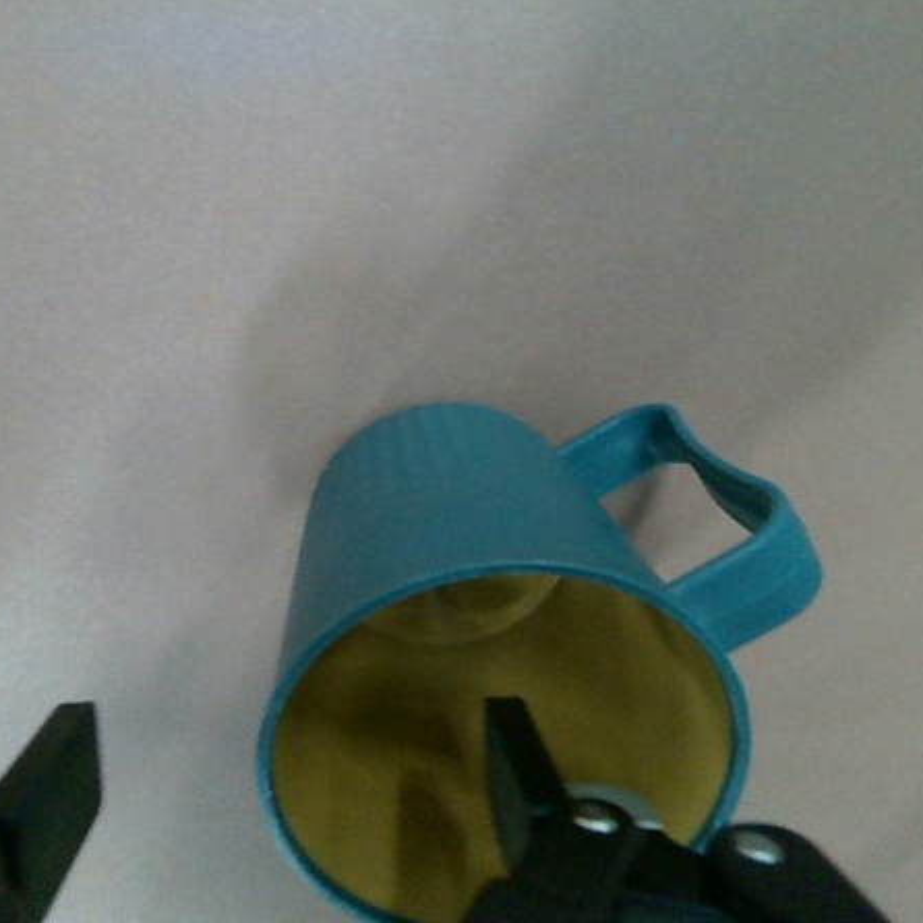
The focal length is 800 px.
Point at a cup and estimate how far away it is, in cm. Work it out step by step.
Location: (468, 572)
Edges: (281, 661), (732, 666)
Span in pixels = √((732 - 281)² + (666 - 661)²) = 451 px
True span ≈ 7.3 cm
Depth = focal length × true span / span in pixels = 800 × 7.3 / 451 = 12.9 cm
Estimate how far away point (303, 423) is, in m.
0.21
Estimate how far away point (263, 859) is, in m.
0.26
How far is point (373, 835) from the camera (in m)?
0.16
